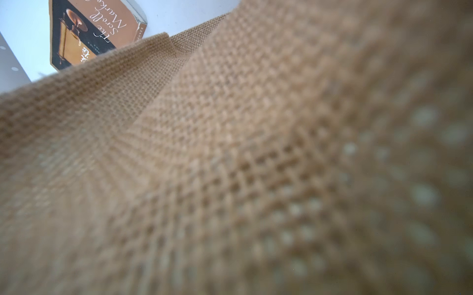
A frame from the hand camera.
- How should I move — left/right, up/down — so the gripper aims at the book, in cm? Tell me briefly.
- Shift 23.5 cm left and 13.0 cm up.
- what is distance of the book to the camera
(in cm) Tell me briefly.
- It's 27.2 cm away.
